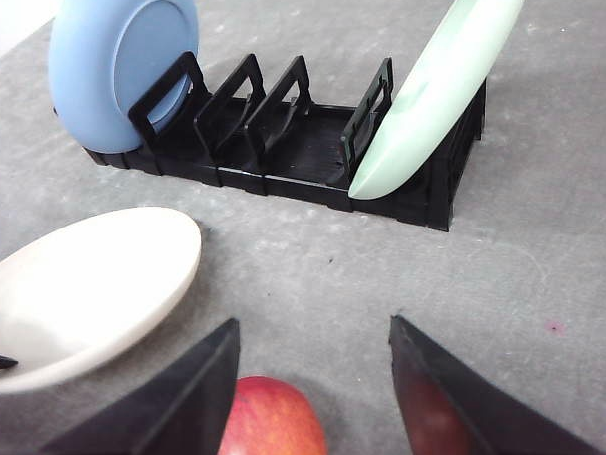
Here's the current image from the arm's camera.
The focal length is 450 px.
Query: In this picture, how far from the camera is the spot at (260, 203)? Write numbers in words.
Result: four hundred fifteen millimetres
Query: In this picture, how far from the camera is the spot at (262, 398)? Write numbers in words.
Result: two hundred twenty-seven millimetres
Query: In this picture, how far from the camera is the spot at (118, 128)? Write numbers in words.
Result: four hundred twenty-seven millimetres
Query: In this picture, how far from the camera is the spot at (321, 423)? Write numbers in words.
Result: two hundred eighty millimetres
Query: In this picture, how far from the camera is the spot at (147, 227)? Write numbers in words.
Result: four hundred nine millimetres
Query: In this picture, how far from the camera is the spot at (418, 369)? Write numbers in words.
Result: ninety-five millimetres
